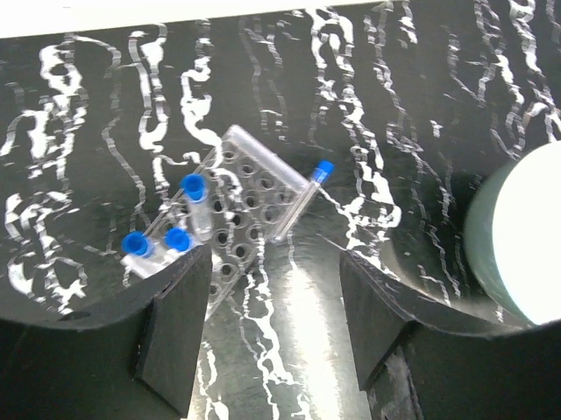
Q1. Please say whether the blue cap at (x=194, y=184) is too wide for gripper fingers that open to 26 mm. Return JSON.
A1. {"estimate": false}

Q2. Is the blue cap at (x=194, y=184) farther from the camera or closer to it than the blue-capped tube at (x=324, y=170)? Return JSON.
A2. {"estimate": "closer"}

Q3. Is the blue cap at (x=194, y=184) on the right-hand or left-hand side of the blue-capped tube in this picture? Return JSON.
A3. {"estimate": "left"}

